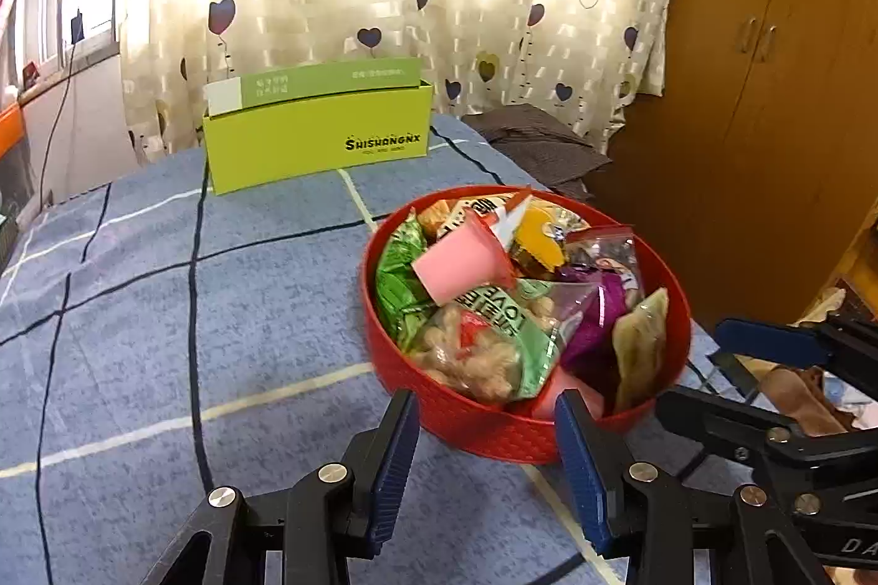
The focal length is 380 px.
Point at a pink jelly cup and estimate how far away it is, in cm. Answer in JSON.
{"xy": [467, 259], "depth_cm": 18.7}
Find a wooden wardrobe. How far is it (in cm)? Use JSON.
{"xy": [751, 175], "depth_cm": 70.7}
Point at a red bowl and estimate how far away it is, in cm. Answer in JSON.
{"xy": [484, 430], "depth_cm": 17.4}
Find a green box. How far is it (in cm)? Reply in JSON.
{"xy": [290, 138], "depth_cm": 35.4}
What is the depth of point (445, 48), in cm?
67.6
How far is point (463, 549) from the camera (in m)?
0.160
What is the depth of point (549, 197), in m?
0.314
